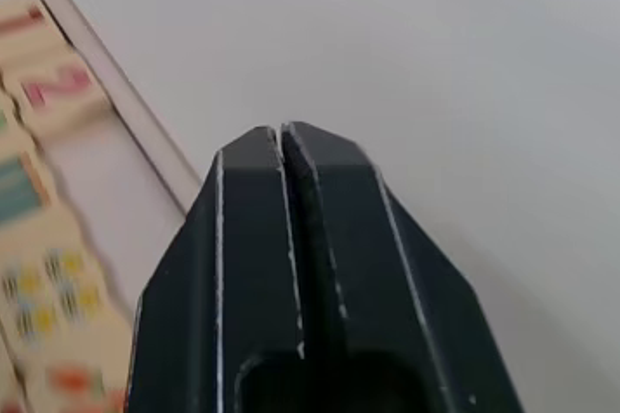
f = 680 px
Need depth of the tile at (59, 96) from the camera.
22.2 cm
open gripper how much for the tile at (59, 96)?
2.7 cm
